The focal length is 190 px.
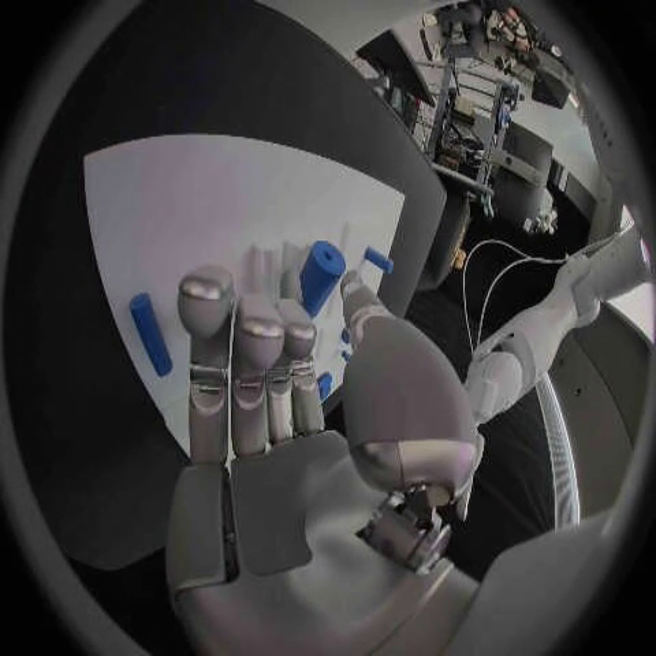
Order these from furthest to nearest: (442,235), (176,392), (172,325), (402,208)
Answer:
(442,235), (402,208), (176,392), (172,325)

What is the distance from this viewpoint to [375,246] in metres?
0.271

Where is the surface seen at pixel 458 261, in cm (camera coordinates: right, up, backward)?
(151.1, 58.3, -165.9)

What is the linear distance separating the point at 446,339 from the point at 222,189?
6.806 ft

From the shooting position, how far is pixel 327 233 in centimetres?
18.6

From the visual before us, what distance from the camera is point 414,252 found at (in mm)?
458

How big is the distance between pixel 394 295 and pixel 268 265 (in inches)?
16.63

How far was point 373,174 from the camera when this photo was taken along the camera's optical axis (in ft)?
0.649

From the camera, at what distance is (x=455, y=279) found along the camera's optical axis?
7.583ft

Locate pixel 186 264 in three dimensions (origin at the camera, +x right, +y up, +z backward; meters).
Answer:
(-0.094, 0.035, -0.104)

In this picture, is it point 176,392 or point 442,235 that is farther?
point 442,235

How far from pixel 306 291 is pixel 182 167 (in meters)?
0.124

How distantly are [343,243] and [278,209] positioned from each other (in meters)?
0.098

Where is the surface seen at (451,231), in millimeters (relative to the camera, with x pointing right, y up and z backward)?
(912, 541, -1039)

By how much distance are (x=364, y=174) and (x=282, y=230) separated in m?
0.119

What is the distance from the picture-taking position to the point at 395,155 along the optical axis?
20.8 cm

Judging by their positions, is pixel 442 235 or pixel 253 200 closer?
pixel 253 200

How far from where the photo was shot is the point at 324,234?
0.184 metres

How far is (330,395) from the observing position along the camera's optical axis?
45.9 centimetres

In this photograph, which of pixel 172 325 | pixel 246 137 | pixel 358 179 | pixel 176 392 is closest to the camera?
pixel 246 137

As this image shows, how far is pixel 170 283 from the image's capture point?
0.100m

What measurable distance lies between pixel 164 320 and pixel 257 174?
110 mm

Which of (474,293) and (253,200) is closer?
(253,200)
